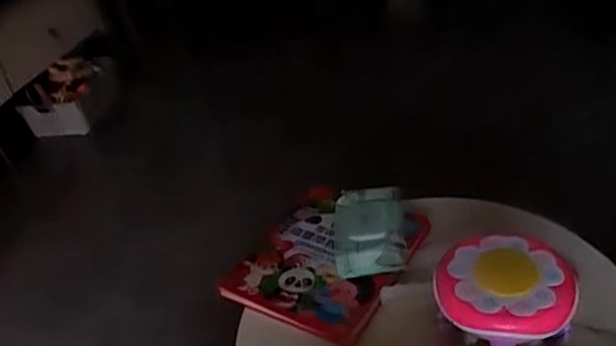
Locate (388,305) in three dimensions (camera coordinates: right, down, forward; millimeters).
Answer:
(123, 203, 933)

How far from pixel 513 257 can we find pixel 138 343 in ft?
3.345

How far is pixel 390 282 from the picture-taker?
3.146 feet

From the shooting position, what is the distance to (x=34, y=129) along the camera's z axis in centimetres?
222.9

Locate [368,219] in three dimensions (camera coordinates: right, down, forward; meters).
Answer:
(0.099, 0.077, 0.997)

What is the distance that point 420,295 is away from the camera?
91.8 cm

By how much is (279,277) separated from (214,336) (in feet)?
1.518

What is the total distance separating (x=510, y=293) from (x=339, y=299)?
298 mm

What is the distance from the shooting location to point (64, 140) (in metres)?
2.251

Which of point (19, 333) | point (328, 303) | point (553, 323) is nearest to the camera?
point (553, 323)

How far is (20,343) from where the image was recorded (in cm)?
159.0

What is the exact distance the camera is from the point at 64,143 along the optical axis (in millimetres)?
2270

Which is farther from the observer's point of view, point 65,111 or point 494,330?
point 65,111

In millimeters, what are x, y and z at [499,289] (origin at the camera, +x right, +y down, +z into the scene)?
(219, 134, 698)

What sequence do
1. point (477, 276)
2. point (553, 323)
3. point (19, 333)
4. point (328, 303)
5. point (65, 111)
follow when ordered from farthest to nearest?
point (65, 111) → point (19, 333) → point (328, 303) → point (477, 276) → point (553, 323)

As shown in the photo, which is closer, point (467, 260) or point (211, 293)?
point (467, 260)

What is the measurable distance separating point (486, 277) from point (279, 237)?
0.422 meters

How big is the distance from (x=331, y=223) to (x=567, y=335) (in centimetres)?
42.9

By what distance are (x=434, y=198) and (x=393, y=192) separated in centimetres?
10.8

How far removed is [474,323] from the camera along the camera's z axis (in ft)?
2.208

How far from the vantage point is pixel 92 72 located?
2.132m

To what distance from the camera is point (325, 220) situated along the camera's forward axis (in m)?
1.069

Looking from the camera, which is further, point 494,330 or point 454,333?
point 454,333
